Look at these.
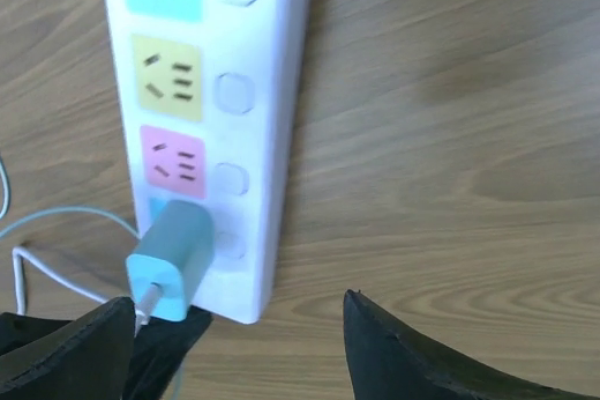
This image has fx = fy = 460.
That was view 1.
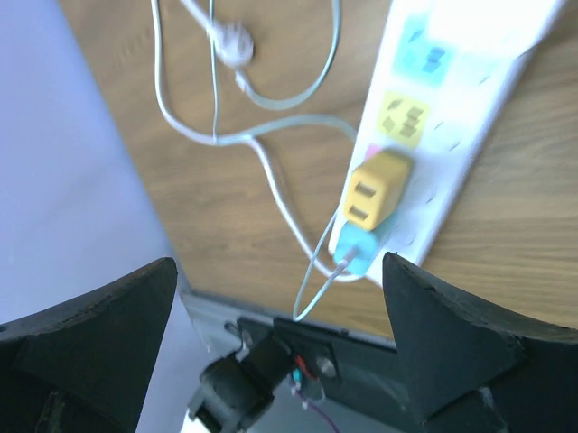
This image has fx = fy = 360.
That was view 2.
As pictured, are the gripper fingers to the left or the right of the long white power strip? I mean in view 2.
Left
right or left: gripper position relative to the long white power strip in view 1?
Right
